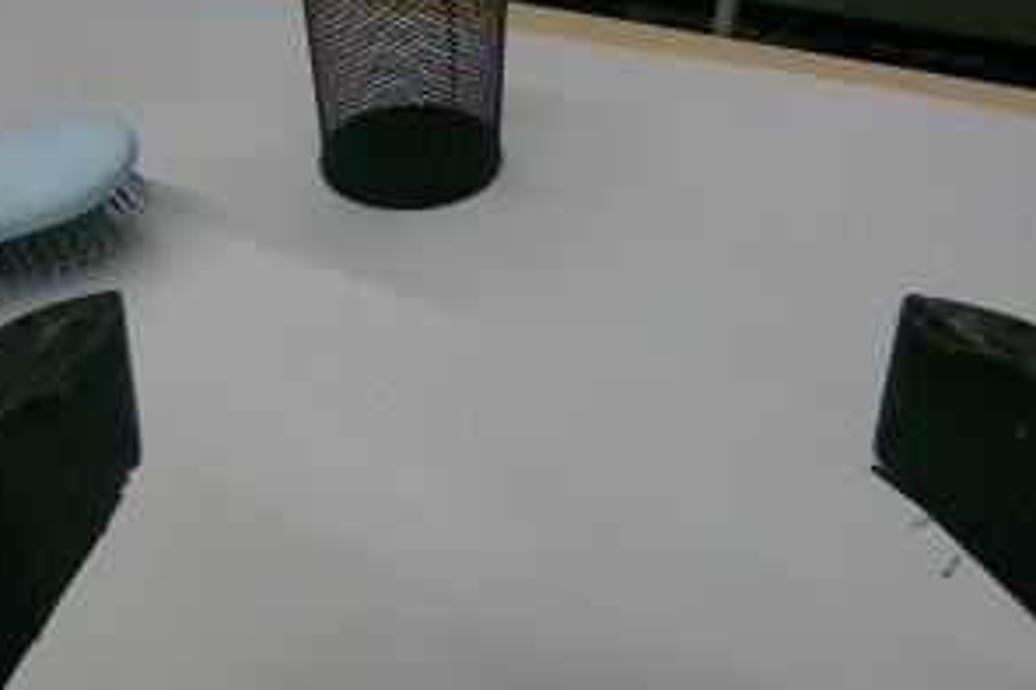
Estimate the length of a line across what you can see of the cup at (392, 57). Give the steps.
Physical size ≈ 7.3 cm
Edge pixels: (313, 57), (502, 57)
Size in pixels = 502 - 313 = 189 px
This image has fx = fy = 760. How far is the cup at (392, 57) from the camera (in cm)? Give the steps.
Depth = focal length × physical size / size in pixels = 760 × 7.3 / 189 = 29.4 cm
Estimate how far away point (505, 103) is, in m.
0.391
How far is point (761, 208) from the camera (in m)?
0.315
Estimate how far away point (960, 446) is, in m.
0.077
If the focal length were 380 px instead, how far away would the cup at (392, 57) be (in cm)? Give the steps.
Depth = focal length × physical size / size in pixels = 380 × 7.3 / 189 = 14.7 cm
